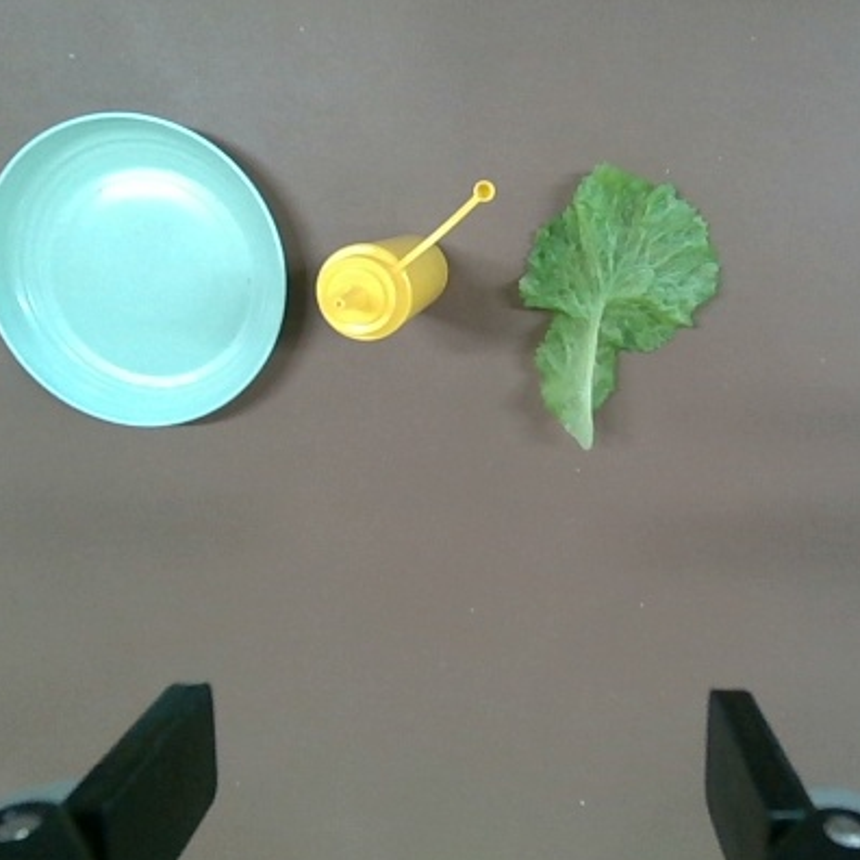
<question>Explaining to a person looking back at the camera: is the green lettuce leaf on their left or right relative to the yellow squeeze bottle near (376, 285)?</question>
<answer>Left</answer>
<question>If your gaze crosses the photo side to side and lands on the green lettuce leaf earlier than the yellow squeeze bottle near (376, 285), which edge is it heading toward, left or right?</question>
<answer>Left</answer>
